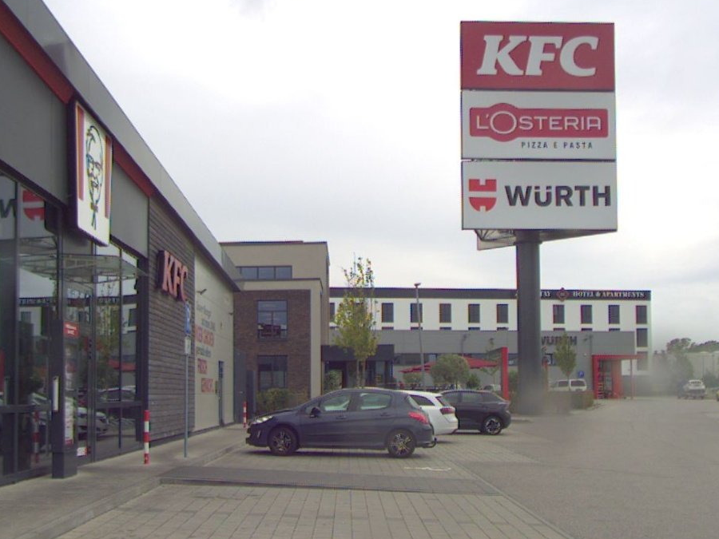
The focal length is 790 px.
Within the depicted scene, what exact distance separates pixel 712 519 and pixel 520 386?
111 ft

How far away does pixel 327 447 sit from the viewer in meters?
17.7

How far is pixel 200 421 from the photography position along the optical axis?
24.3 m

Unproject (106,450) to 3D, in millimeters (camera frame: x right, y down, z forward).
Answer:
(-4884, 3339, 14548)

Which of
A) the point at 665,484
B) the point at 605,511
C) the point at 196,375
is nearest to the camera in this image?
the point at 605,511

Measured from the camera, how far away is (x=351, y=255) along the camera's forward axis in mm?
26808

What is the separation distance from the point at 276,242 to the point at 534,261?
1458cm

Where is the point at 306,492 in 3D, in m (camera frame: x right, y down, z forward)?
(-0.71, 2.84, 10.23)

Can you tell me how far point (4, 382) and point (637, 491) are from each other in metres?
9.00

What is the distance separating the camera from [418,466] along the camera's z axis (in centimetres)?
1396

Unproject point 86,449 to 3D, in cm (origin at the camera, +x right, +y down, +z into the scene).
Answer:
(-495, 311, 1361)

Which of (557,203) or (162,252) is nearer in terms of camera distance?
(162,252)

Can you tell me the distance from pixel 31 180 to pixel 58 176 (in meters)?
0.91

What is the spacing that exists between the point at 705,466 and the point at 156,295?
40.3 ft

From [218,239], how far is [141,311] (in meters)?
29.4

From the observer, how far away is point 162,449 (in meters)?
15.1

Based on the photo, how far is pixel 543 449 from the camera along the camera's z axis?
18429 millimetres

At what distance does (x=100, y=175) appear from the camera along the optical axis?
13.9m

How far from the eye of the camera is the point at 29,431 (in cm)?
1331

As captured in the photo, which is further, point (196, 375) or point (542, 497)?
point (196, 375)

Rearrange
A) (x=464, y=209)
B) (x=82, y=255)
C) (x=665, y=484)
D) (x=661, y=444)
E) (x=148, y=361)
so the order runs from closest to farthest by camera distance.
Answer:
(x=665, y=484) < (x=82, y=255) < (x=148, y=361) < (x=661, y=444) < (x=464, y=209)

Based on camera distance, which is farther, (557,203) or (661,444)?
(557,203)

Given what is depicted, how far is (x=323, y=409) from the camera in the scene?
17.3 meters
